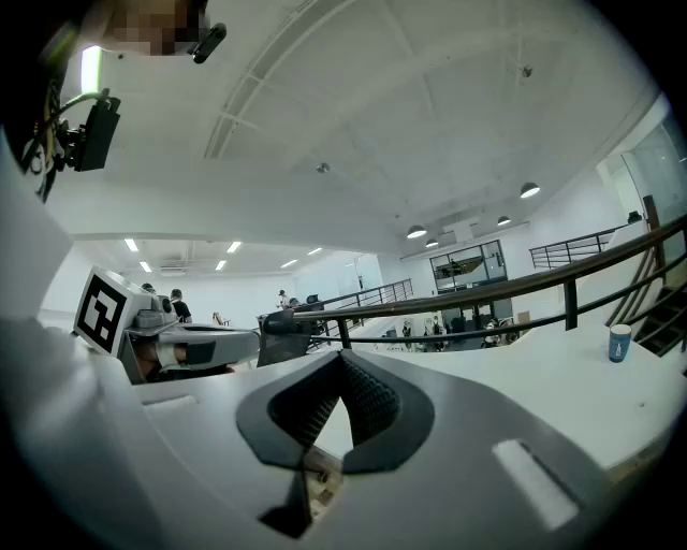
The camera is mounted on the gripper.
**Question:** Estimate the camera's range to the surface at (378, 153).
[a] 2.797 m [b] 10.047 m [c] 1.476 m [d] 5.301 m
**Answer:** a

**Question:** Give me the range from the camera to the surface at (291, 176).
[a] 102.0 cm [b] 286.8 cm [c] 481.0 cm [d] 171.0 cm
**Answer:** b

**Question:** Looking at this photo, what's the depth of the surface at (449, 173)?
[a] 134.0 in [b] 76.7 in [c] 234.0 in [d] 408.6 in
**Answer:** a

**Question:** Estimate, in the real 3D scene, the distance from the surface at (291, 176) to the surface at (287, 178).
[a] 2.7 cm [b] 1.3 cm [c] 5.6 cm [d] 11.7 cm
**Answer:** d

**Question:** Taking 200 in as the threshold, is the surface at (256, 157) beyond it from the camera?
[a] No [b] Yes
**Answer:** a

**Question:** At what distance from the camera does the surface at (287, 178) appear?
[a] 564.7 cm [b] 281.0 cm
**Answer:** b

